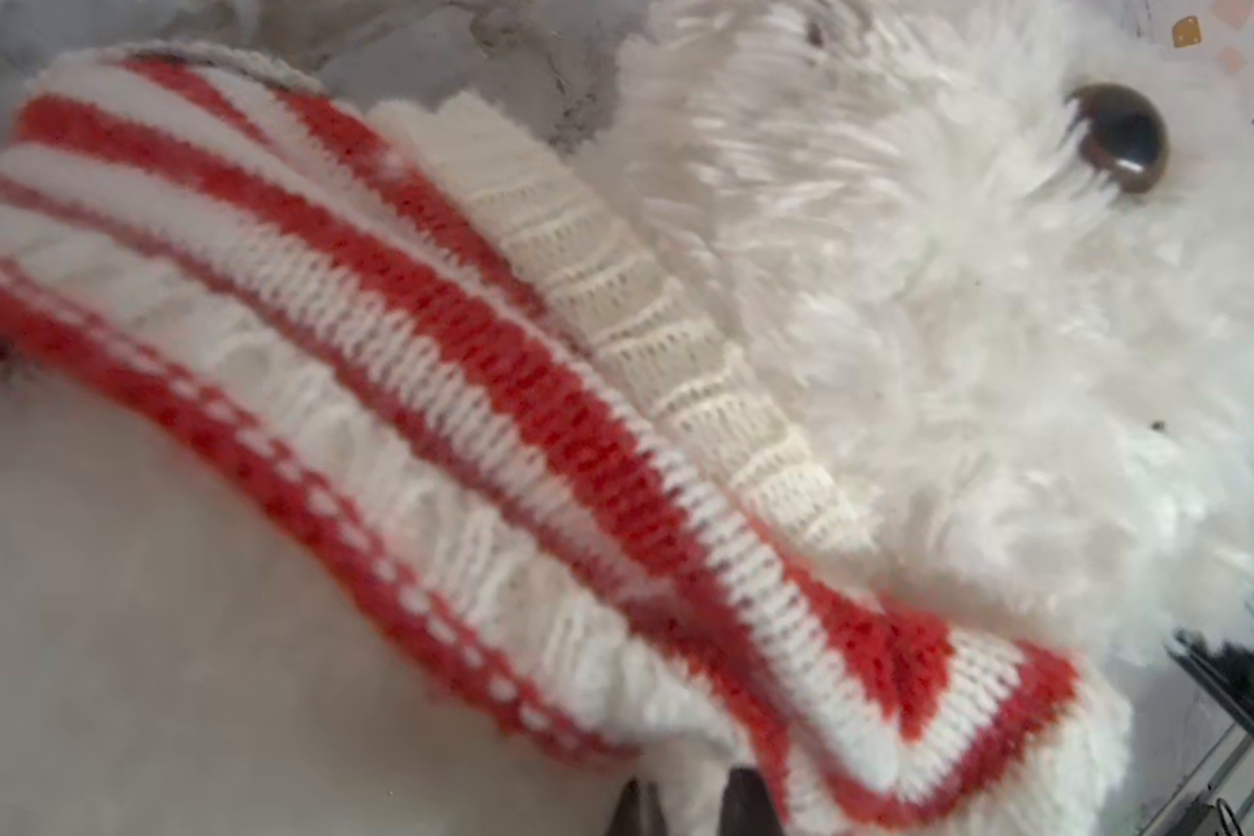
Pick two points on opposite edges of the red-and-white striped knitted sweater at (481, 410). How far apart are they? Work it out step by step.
Physical size ≈ 15.2 cm
Opposite edges: (16, 116), (1099, 801)
Apparent size = √((1099 - 16)² + (801 - 116)²) = 1281 px
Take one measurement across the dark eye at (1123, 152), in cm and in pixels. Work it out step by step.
Physical size ≈ 1.3 cm
Opposite edges: (1115, 84), (1128, 193)
Apparent size = √((1128 - 1115)² + (193 - 84)²) = 110 px
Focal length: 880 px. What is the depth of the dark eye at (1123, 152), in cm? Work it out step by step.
Distance = focal length · physical size / apparent size = 880 · 1.3 / 110 = 10.4 cm
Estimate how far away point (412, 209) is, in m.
0.101
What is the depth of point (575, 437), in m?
0.090
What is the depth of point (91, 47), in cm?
16.6
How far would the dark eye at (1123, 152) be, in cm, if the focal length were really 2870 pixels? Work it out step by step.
Distance = focal length · physical size / apparent size = 2870 · 1.3 / 110 = 33.9 cm
